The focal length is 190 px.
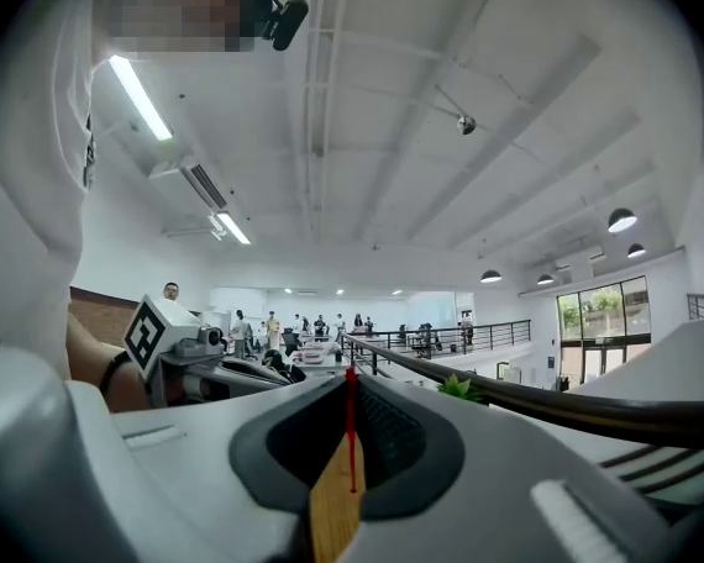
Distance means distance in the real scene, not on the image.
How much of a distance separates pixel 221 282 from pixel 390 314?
5.45 metres

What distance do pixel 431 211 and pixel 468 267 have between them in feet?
9.23

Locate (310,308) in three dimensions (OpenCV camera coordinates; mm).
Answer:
(-1290, 824, 5681)

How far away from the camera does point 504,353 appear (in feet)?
17.29

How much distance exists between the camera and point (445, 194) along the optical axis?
12.913 ft

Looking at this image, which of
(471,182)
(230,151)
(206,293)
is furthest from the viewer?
(206,293)

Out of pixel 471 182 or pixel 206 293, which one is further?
pixel 206 293

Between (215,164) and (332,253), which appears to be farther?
(332,253)

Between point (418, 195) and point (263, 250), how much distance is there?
4544 mm

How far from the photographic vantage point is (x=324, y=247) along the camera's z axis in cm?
568.0

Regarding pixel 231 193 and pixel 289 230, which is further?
pixel 289 230

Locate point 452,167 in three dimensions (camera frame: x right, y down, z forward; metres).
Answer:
(1.994, -2.284, 3.115)

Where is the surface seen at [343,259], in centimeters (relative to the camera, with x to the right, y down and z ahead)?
(-24.9, -67.1, 571.7)

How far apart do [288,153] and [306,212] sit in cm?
165.2

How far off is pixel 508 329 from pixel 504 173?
552.2 cm

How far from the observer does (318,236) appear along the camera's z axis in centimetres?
542.2

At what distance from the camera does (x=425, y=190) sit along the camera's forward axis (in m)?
3.84

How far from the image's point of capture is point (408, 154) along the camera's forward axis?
270.9 centimetres

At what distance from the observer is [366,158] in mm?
3008

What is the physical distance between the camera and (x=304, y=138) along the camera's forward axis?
2.32m

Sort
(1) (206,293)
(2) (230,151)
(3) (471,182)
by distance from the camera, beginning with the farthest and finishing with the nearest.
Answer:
(1) (206,293)
(3) (471,182)
(2) (230,151)

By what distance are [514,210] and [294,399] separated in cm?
577.3

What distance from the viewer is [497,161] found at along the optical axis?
2664 millimetres
